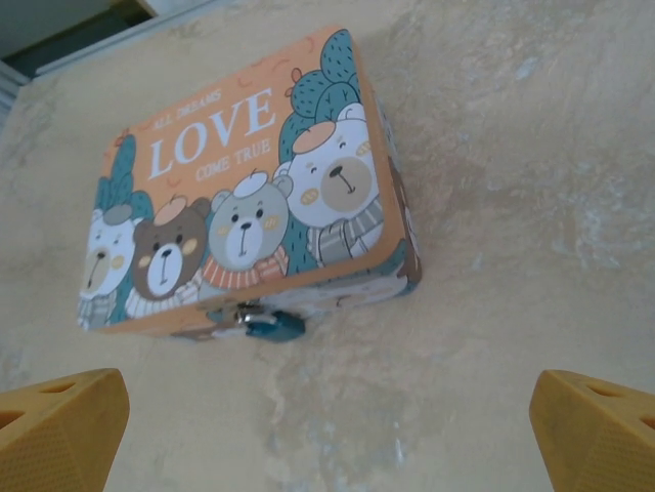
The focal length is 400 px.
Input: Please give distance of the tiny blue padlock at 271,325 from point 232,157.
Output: The segment joining the tiny blue padlock at 271,325 and point 232,157 has a length of 3.5 in.
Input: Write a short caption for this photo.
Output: Cartoon bear box between gripper fingers
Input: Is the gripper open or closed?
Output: It's open
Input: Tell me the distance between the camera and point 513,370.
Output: The range from the camera to point 513,370 is 7.1 in.
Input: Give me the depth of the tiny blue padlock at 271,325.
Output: From the look of it, the tiny blue padlock at 271,325 is 8.4 in from the camera.
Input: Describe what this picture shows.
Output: A decorated box with cartoon bears and cacti on its lid and a small teal lock on its front sits on a mottled beige surface, with two yellow gripper fingers at the lower corners.
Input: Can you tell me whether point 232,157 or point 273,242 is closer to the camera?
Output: Between point 232,157 and point 273,242, the lens is nearest to point 273,242.
